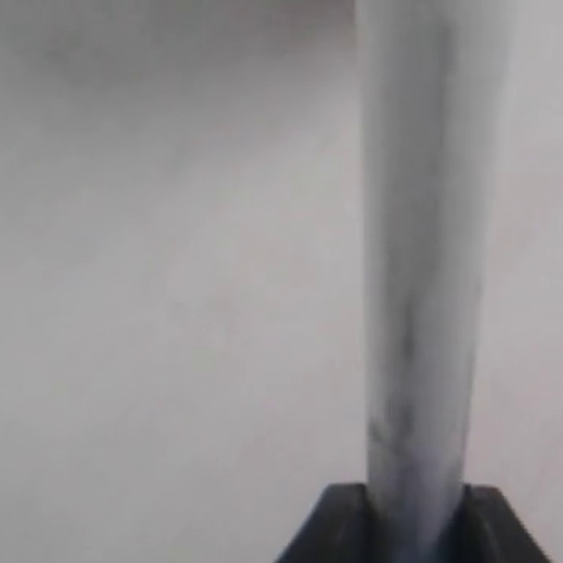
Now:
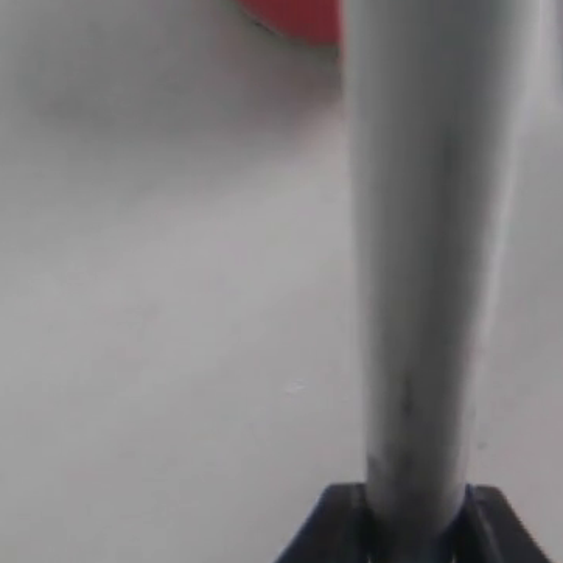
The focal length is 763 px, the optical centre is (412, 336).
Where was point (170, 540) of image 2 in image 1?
hidden
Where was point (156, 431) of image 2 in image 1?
[262, 436]
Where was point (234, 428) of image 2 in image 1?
[347, 423]
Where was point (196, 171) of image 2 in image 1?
[241, 109]
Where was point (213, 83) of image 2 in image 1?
out of view
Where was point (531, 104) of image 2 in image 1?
out of view
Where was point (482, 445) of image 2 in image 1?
out of view
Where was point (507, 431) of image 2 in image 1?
out of view
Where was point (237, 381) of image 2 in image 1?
[341, 372]
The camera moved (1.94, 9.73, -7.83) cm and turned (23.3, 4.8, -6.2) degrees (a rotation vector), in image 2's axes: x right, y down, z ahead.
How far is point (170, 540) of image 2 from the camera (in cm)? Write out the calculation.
Match in image 1: hidden, so can't triangulate
Estimated depth ≈ 31.1 cm
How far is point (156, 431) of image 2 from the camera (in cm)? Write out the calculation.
Match in image 1: (262, 436)
Lens distortion: small
Without the rotation = (262, 436) rotated by (-23.3, -4.8, 6.2) degrees = (135, 771)
Shift in y = 771 − 431 = 340 px
Pixels from centre = 771 − 336 = 435 px
Depth = (focal length × move down − pixels from centre × move ahead) / shift = (763 × 9.73 − 435 × (-7.83)) / 340 = (7423.99 − (-3406.05)) / 340 = 10830.04 / 340 = 31.9 cm
